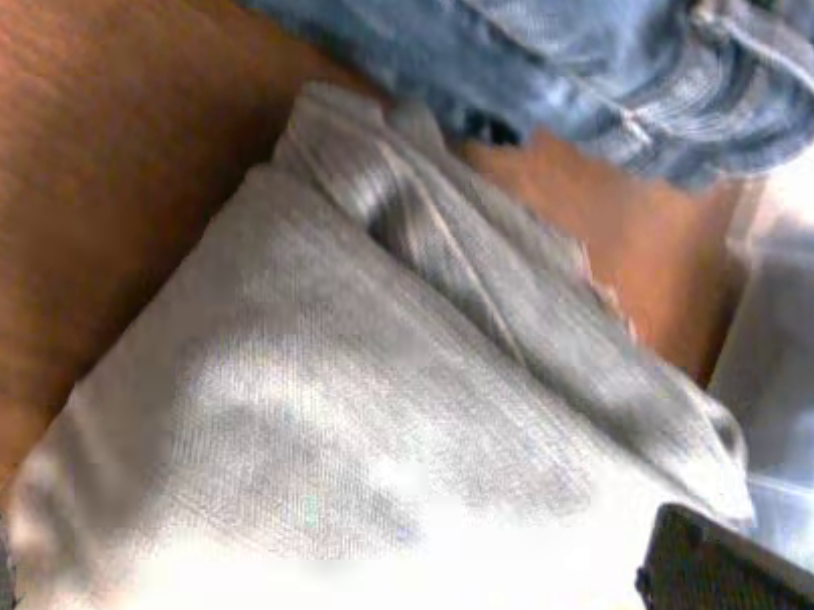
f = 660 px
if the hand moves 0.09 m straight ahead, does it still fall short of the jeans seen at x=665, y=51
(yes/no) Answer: Yes.
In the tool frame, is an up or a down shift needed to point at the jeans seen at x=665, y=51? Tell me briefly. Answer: You'd move up.
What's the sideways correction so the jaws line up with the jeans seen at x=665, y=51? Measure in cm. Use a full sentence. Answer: In the left-right direction, the jeans seen at x=665, y=51 is displaced from the claw by 8.5 cm right.
